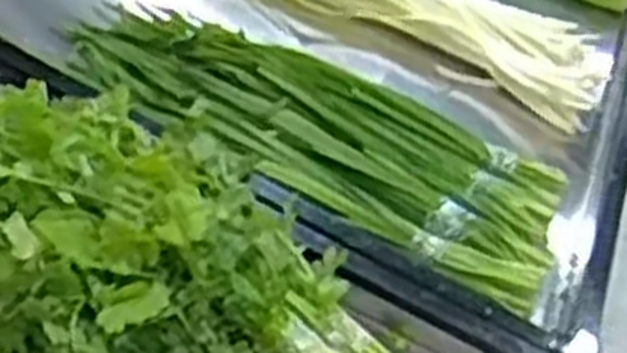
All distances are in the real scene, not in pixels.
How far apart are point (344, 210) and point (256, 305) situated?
0.680 feet

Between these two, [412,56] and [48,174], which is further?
[412,56]

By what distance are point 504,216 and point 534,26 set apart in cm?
25.8

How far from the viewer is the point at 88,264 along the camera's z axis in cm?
64.1

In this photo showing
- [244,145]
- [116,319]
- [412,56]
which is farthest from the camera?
[412,56]

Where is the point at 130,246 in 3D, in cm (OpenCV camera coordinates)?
(-9.9, 3.8, 63.9)

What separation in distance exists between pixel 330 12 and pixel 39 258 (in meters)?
0.506

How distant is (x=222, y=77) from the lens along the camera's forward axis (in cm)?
89.5

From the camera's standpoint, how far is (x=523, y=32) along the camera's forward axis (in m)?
1.069

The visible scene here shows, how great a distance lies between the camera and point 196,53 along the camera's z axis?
0.907 meters

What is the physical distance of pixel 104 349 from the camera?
617 mm

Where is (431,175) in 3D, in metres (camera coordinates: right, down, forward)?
(0.088, -0.001, 0.886)

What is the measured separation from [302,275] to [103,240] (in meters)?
0.135

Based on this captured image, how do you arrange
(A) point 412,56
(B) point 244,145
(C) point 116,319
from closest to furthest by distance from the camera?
(C) point 116,319 → (B) point 244,145 → (A) point 412,56

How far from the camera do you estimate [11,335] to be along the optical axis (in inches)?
24.98

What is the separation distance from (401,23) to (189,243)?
0.489 metres

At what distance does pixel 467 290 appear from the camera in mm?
809

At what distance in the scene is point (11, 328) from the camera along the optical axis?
0.623 m

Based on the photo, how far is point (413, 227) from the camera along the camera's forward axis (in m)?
0.856

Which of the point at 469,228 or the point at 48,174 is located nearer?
the point at 48,174

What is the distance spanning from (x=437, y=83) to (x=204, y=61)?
249mm

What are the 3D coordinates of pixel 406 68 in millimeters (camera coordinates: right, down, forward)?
(83, -97, 1055)
